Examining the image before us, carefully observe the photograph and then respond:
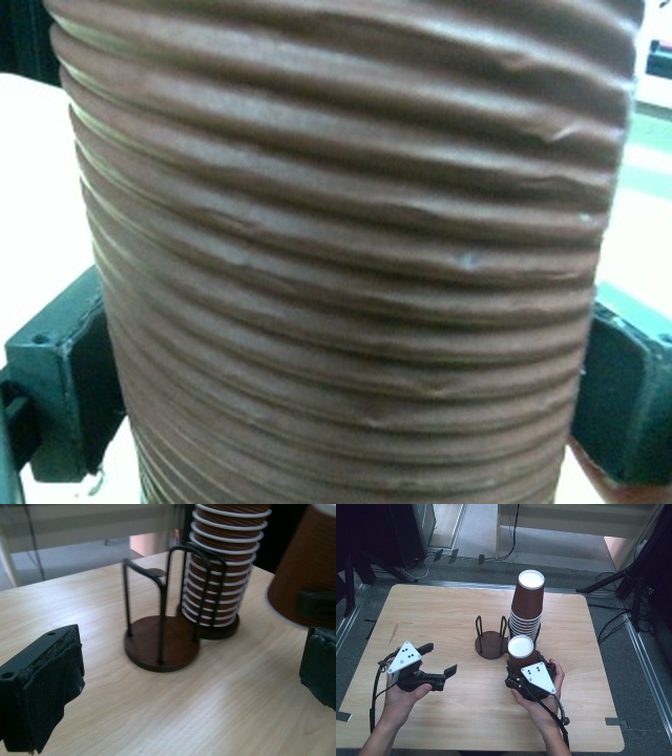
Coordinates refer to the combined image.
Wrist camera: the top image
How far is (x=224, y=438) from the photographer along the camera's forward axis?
54mm

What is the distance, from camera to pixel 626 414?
7.4 cm

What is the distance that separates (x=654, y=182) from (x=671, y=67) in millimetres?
534

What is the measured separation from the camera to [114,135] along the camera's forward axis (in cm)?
4.6

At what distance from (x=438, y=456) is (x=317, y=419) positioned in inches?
0.59

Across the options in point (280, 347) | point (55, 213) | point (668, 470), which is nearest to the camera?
point (280, 347)

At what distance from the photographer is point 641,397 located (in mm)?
71

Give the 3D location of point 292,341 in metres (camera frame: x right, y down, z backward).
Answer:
(-0.005, 0.009, -0.048)

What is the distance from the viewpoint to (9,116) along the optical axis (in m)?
0.43

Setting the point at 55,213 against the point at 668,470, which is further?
the point at 55,213

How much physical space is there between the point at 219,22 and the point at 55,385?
55 millimetres

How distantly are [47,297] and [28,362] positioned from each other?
22.4 centimetres

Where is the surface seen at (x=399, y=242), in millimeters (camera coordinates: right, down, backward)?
(6, -1, -45)

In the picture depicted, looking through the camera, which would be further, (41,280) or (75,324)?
(41,280)

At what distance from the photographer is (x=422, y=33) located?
3.9 centimetres

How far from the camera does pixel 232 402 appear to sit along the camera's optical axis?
0.05 m

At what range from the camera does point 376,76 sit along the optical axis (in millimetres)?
40
